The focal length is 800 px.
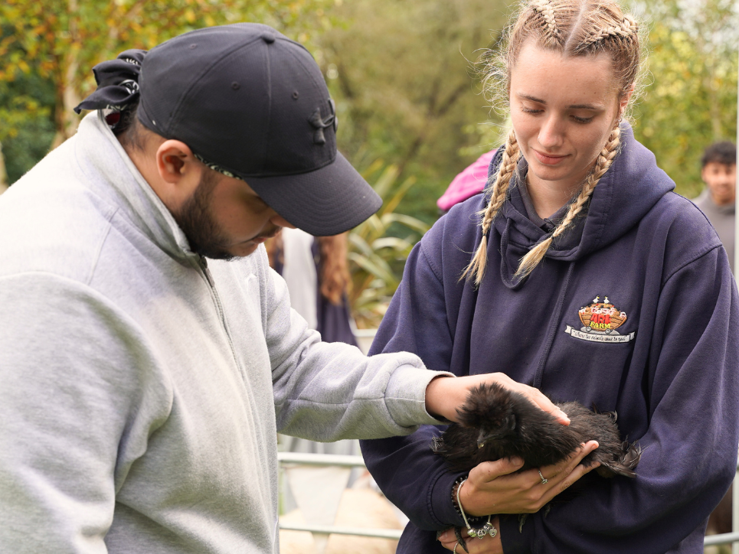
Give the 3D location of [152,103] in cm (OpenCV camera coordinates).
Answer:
(-39, -31, 144)

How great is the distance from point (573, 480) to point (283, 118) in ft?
3.22

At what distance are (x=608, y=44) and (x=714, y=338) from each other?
26.6 inches

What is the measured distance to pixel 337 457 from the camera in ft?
10.7

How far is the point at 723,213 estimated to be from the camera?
6037mm

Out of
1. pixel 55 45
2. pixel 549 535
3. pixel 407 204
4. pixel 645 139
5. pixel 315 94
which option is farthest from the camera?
pixel 407 204

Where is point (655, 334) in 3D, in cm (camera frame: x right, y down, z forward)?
(62, 12, 174)

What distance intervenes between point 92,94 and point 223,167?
38cm

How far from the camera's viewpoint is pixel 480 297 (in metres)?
1.94

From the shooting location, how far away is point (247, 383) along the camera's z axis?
1.66 metres

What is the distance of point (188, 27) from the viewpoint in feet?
25.2

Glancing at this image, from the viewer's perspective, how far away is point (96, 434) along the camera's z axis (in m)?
1.29

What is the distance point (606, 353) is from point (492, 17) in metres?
19.5

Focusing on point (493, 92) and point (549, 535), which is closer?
point (549, 535)

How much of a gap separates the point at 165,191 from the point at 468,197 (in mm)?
1101

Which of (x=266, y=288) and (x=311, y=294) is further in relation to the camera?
(x=311, y=294)

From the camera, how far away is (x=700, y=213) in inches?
71.2

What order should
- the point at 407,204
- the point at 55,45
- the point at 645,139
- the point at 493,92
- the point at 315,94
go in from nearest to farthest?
1. the point at 315,94
2. the point at 493,92
3. the point at 55,45
4. the point at 645,139
5. the point at 407,204

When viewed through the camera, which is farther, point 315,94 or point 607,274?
point 607,274

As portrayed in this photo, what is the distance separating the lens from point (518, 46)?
73.7 inches

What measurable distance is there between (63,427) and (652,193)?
4.33 ft

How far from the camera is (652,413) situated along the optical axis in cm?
178

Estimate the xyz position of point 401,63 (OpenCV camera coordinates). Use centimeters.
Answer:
(79, -527, 1977)
